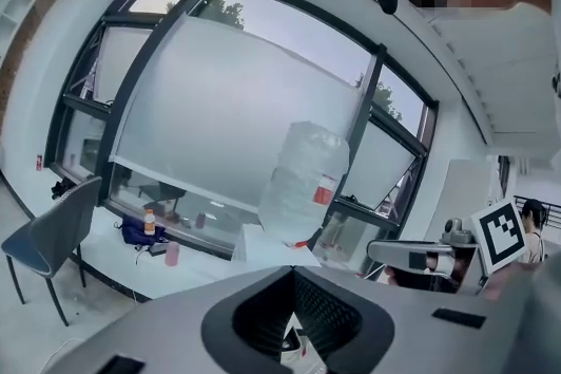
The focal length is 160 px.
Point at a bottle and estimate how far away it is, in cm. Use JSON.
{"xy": [304, 181], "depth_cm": 51.2}
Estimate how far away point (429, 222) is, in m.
1.182
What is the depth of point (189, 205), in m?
1.035
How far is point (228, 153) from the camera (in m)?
1.020
